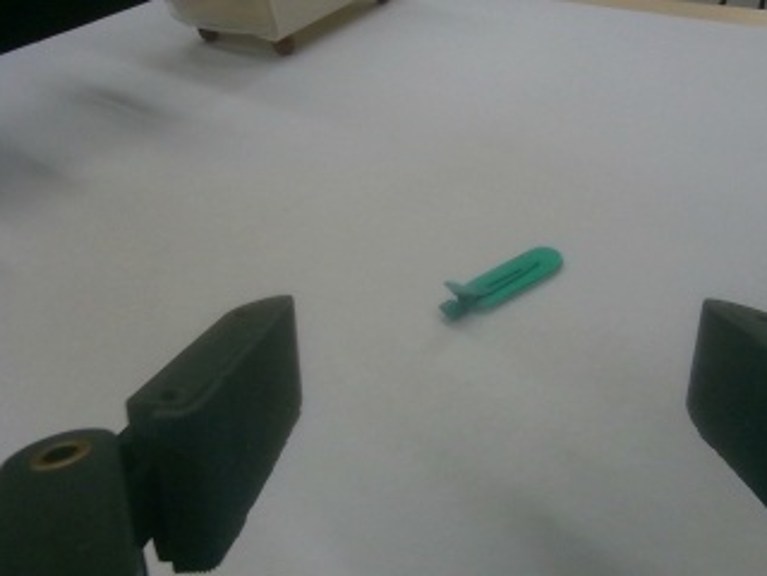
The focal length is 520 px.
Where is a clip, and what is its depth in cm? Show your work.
Position in the image: (504, 282)
Opposite edges: (441, 305), (562, 258)
Span in the image = sqrt((562 - 441)**2 + (305 - 258)**2) = 130 px
Physical span ~ 5.3 cm
Depth = focal length * physical span / span in the image = 520 * 5.3 / 130 = 21.2 cm
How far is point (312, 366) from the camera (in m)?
0.19
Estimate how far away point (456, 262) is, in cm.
22.2
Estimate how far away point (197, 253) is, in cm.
24.2
